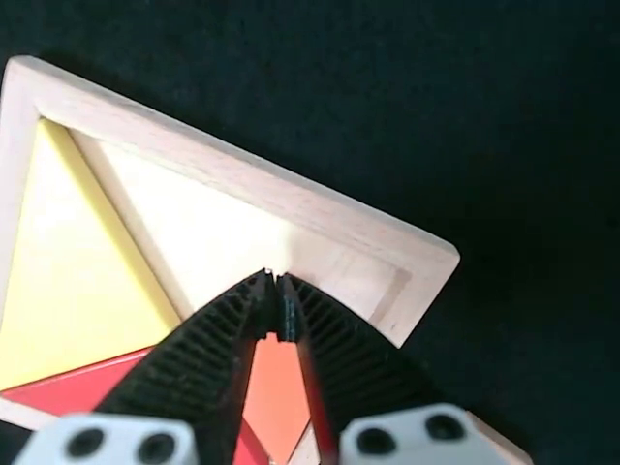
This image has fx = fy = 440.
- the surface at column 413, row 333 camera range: 137 mm
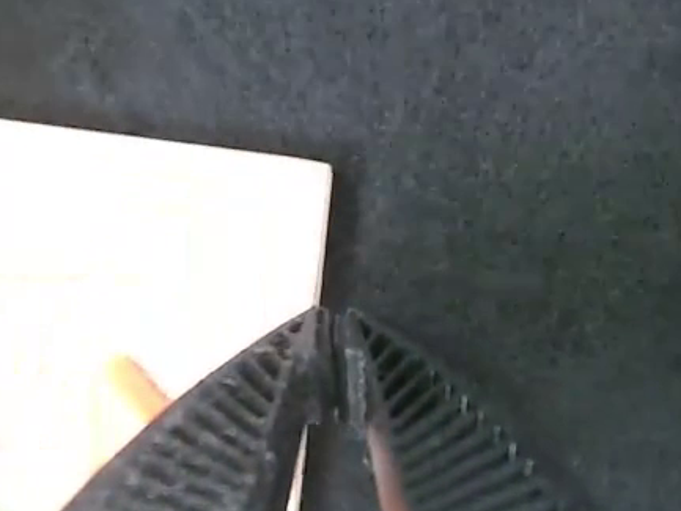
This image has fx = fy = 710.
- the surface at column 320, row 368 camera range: 120 mm
